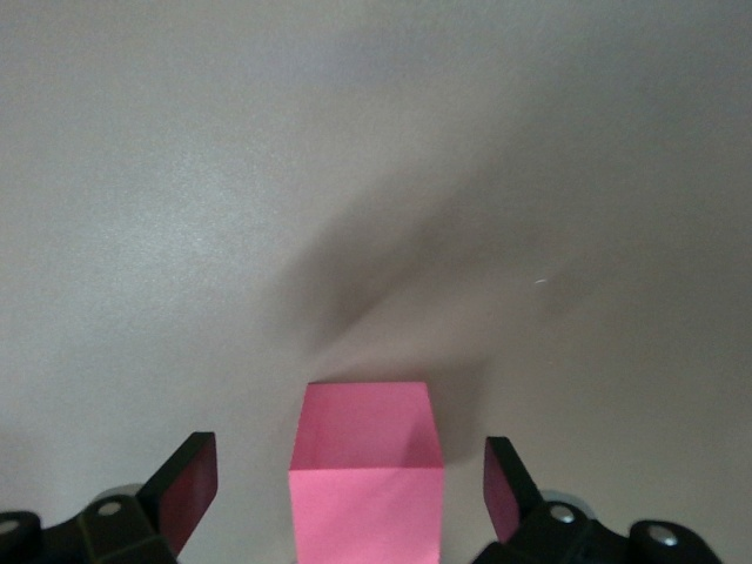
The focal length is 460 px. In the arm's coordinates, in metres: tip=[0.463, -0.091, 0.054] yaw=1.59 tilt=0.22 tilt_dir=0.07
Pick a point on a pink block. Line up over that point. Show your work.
Pink block: at (367, 482)
Going straight down, the gripper lands at: (356, 373)
Gap right in the image ≈ 0.005 m
Gap up in the image ≈ -0.015 m
Image right, in the arm's axes = (cos(yaw), sin(yaw)) = (cos(1.59), sin(1.59)) = (-0.019, 1.000)
Image up, in the arm's axes = (-sin(yaw), cos(yaw)) = (-1.000, -0.019)
Move = gap right · image right + gap up · image up = 0.005 · (-0.019, 1.000) + (-0.015) · (-1.000, -0.019) = (0.015, 0.005) m
New position = tip + move = (0.463, -0.091) + (0.015, 0.005) = (0.478, -0.086) m
Length of the move = √(0.015² + 0.005²) = 0.016 m
Lined up before the move (within 0.02 m)? 0.016 < 0.02, so yes
